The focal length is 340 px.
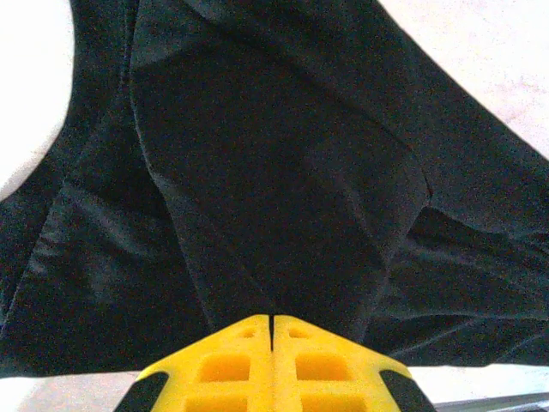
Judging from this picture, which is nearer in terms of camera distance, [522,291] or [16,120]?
[16,120]

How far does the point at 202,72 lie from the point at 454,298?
1.037ft

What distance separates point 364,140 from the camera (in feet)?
0.84

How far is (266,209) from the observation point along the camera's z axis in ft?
0.72

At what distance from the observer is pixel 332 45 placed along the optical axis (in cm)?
23.1

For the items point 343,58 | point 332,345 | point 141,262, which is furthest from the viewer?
point 343,58

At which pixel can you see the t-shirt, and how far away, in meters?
(274, 172), 0.223 meters

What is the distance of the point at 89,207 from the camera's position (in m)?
0.18

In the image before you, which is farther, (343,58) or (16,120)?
(343,58)

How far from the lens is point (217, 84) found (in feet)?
0.66

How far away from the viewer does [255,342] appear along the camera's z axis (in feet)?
0.24

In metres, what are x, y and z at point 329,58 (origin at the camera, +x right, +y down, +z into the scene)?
(0.042, -0.103, 0.233)

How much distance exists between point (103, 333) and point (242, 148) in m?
0.14

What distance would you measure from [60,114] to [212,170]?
0.08 m

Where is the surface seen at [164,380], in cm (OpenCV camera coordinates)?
(-1.9, 3.1, 6.0)

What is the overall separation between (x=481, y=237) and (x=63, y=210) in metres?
0.38

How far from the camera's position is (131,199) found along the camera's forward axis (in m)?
0.19

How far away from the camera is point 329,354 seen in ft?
0.23
